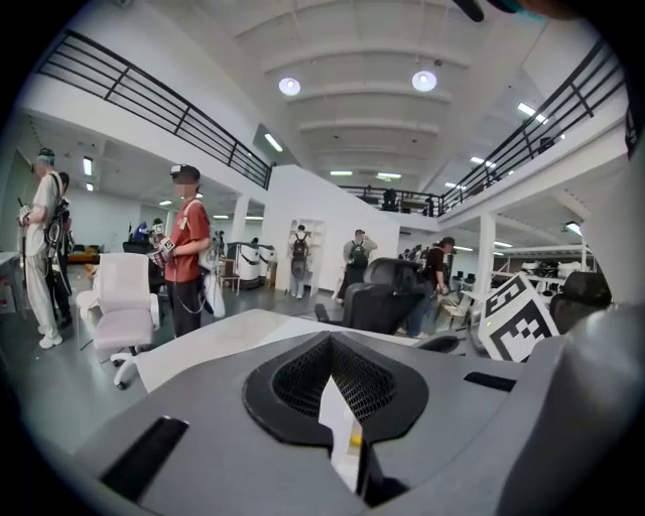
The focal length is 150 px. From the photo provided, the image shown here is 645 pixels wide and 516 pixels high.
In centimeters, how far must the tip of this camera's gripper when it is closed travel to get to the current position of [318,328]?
62.8

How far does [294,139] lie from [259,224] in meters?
3.765

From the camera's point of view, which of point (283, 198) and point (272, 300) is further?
point (283, 198)

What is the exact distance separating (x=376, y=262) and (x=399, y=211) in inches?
206.87

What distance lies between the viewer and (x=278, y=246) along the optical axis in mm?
3893

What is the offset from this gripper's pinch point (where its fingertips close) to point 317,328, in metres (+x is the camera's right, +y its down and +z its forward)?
(-0.050, 0.274, 0.562)

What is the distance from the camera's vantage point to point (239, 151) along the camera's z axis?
3004mm

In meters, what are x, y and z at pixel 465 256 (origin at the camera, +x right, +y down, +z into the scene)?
(6.951, -0.069, 6.146)

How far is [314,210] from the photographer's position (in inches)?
149.24

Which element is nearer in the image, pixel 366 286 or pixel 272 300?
pixel 366 286

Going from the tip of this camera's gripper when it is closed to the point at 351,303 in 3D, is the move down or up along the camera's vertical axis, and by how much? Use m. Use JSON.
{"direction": "down", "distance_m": 0.180}

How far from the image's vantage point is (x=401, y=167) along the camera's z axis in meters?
6.229

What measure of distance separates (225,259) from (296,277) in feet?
5.202

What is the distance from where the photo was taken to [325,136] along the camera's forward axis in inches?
201.80

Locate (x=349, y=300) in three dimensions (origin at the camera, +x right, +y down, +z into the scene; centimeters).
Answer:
(11.2, 21.7, 74.8)

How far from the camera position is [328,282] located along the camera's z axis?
3741 mm

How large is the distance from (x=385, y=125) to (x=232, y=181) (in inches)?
205.86

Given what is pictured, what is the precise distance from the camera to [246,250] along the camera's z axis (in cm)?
296.1

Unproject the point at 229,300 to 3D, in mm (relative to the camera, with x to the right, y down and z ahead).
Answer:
(-1675, 738, 2305)

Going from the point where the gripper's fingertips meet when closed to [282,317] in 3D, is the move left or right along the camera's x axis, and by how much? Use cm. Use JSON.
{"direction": "left", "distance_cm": 23.0}

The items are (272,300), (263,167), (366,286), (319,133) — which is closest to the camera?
(366,286)

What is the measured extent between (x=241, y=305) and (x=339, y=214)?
293.1cm

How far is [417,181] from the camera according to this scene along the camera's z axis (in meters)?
6.790

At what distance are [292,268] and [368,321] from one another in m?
2.663

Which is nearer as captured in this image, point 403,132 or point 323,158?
point 403,132

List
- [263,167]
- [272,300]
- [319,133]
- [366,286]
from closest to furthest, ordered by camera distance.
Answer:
[366,286], [272,300], [263,167], [319,133]

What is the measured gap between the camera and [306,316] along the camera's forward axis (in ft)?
7.594
